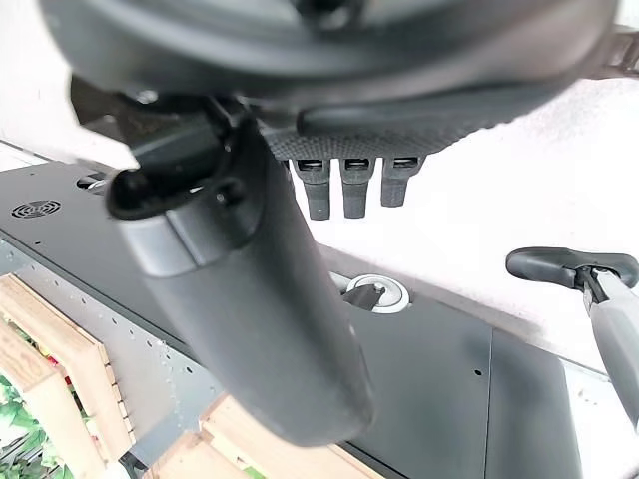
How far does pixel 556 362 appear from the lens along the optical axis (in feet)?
1.762

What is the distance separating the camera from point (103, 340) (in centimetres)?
61.0

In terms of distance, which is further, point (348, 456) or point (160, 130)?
point (348, 456)

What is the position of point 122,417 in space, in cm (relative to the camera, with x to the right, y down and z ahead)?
(-45.9, 40.2, 70.1)

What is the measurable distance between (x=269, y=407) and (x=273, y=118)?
73 millimetres

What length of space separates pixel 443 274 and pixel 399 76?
0.614 m

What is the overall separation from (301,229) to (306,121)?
0.024 meters

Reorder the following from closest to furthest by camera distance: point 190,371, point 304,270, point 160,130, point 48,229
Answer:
point 160,130 → point 304,270 → point 190,371 → point 48,229

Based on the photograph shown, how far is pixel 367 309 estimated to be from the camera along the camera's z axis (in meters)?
0.606

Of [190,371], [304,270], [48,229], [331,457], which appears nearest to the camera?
[304,270]

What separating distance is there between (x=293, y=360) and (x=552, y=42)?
8.1 centimetres

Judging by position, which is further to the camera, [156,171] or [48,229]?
[48,229]

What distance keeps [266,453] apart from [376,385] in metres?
0.187

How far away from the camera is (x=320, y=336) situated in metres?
0.082

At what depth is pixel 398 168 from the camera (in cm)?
16.2

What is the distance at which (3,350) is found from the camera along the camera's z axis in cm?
58.9

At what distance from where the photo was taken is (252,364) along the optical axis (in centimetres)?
7.2

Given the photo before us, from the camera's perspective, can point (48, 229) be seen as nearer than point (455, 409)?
No

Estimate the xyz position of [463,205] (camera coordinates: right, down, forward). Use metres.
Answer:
(0.261, -0.074, 0.545)

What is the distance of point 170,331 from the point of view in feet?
1.716

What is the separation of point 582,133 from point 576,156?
0.032 metres

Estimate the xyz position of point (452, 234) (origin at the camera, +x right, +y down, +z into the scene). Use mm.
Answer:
(254, -23, 572)

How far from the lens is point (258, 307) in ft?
0.214
